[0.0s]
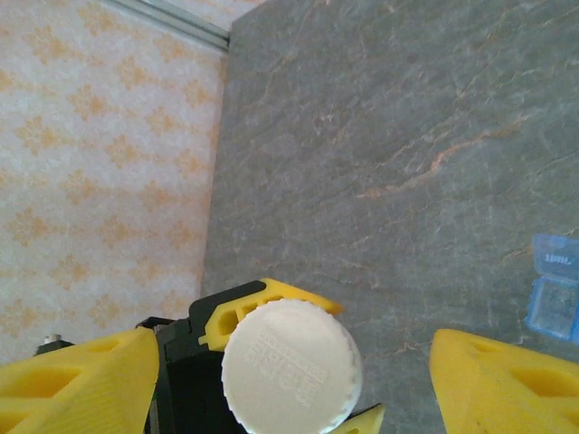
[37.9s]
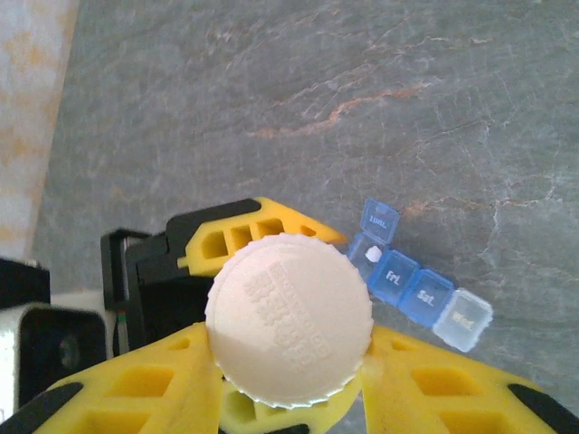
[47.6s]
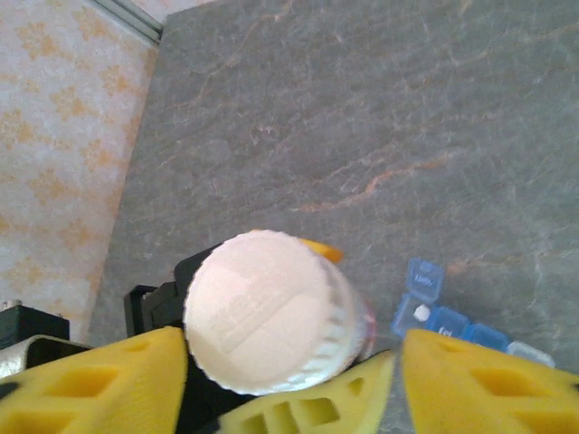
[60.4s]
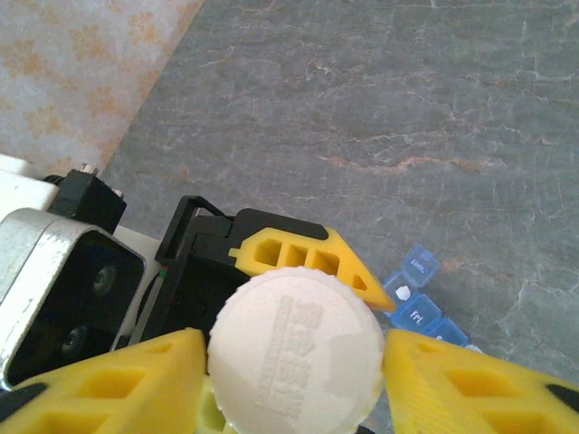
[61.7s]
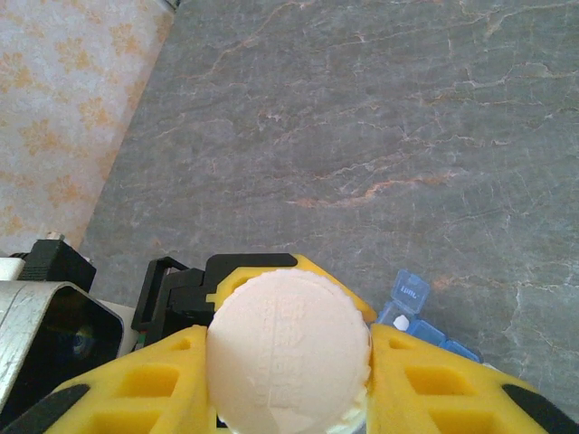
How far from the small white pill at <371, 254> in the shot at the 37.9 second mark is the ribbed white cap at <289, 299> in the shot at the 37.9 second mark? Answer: approximately 22.4 cm
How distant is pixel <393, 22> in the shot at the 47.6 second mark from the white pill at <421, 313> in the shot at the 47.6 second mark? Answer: approximately 30.8 cm
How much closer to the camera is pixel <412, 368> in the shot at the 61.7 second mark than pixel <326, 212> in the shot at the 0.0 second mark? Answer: 37.7 cm
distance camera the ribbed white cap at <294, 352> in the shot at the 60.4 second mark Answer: approximately 7.9 cm
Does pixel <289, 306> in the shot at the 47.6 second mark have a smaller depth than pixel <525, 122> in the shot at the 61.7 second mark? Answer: yes
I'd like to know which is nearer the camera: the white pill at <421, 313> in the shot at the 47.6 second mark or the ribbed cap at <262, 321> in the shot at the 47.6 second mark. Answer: the ribbed cap
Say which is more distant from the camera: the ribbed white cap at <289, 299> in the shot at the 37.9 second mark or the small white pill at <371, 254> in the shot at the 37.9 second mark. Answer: the small white pill
